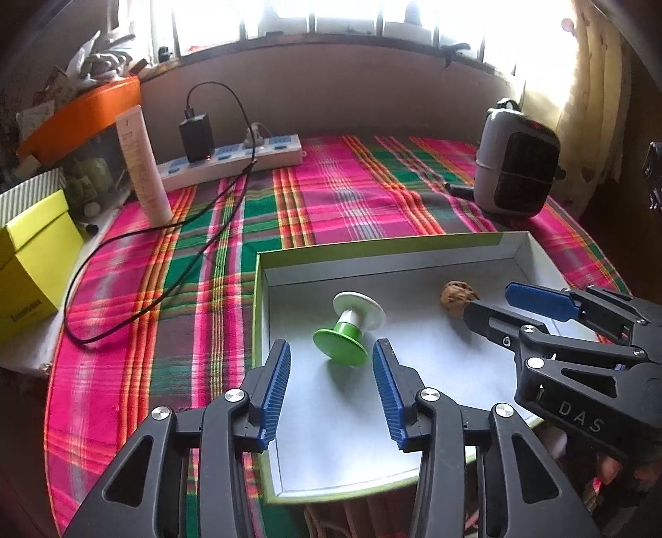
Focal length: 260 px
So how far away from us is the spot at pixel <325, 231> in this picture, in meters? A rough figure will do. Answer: Approximately 0.23 meters.
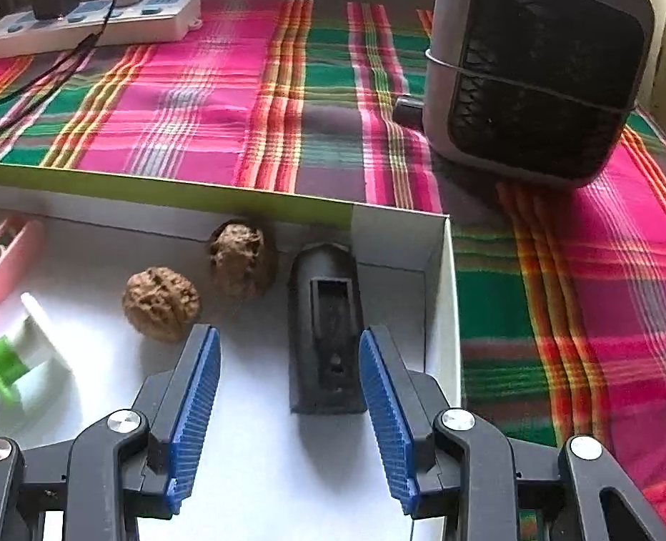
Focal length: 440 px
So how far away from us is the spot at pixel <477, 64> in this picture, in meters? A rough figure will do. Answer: Approximately 0.19 meters.
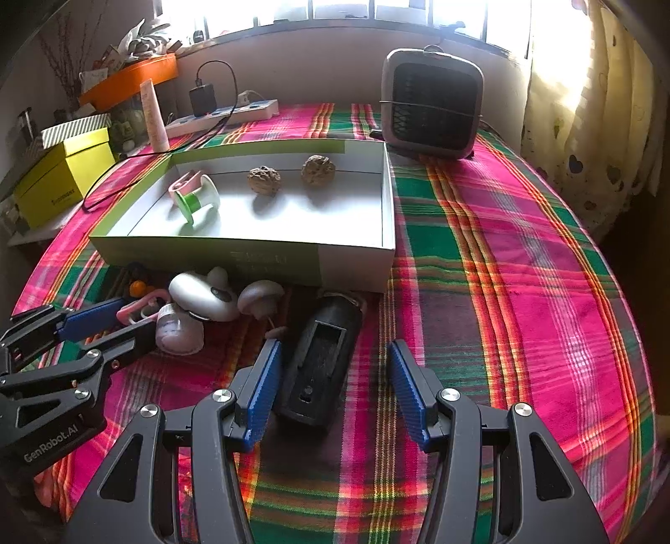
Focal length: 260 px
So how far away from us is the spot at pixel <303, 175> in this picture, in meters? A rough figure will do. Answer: Approximately 0.20 meters.
